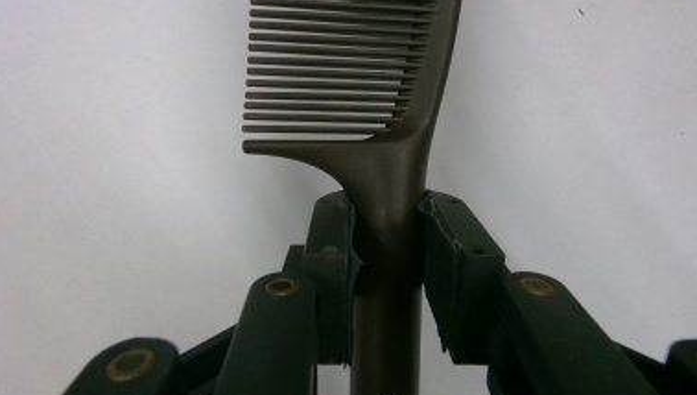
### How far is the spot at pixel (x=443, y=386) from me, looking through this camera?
I'd estimate 5.9 inches.

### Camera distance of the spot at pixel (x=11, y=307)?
It's 5.6 inches away.

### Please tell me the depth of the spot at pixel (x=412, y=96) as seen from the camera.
3.8 inches from the camera.

